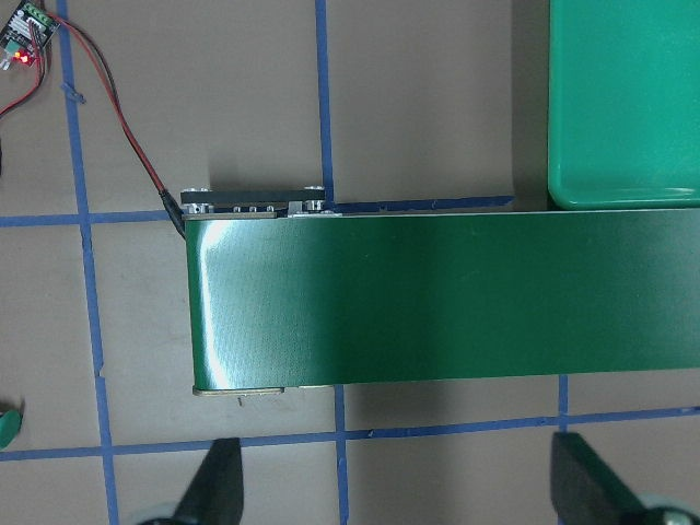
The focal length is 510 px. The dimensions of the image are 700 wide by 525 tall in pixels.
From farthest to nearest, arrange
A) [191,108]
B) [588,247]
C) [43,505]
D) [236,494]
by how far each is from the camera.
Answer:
1. [43,505]
2. [191,108]
3. [588,247]
4. [236,494]

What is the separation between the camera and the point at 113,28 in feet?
1.563

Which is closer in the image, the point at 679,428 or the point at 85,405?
the point at 85,405

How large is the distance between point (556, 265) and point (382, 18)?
0.286 meters

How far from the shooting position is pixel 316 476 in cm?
54.1

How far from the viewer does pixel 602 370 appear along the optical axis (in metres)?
0.463

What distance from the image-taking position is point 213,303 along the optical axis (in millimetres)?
434

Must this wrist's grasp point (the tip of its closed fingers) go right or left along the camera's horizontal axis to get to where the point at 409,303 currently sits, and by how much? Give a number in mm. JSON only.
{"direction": "right", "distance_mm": 37}

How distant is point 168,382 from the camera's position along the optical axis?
51.9 centimetres

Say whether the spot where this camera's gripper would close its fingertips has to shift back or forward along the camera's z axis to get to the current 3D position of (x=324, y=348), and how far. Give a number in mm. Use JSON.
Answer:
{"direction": "forward", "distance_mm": 283}

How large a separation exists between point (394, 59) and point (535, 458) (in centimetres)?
44.6

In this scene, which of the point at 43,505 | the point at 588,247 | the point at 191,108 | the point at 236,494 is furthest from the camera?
the point at 43,505

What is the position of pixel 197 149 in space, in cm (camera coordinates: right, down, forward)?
(-15.2, -11.2, 49.4)

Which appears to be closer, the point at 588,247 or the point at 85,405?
the point at 588,247

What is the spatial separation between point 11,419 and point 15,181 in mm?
235

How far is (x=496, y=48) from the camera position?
1.641 ft

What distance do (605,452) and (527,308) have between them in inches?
9.19

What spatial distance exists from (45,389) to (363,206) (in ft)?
1.220

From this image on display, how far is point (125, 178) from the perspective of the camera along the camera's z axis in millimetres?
493

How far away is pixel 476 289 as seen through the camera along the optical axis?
0.445m

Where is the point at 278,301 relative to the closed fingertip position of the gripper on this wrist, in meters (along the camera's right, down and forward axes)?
(-0.077, -0.026, 0.277)

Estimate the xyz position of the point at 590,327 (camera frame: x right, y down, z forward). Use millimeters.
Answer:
(214, 57, 457)

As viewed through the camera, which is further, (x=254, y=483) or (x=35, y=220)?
(x=254, y=483)

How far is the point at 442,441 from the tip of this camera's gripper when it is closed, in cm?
41.5

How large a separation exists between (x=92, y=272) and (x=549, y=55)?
492 millimetres

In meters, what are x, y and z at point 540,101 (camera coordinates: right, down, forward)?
(0.188, -0.164, 0.508)

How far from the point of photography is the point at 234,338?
17.26 inches
